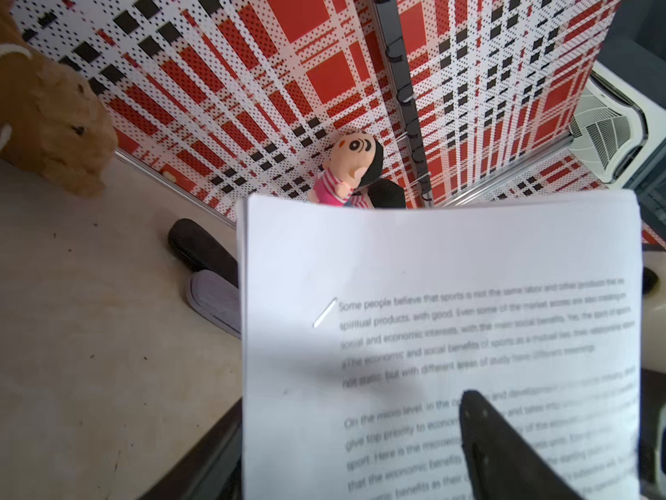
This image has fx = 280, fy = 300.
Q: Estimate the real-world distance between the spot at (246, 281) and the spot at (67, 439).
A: ~294 mm
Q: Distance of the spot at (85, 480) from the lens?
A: ~252 mm
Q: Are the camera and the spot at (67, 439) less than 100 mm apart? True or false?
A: False
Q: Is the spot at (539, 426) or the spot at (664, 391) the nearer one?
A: The spot at (539, 426)
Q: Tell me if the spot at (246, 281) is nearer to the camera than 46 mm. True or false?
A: False
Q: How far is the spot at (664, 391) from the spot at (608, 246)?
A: ~113 mm
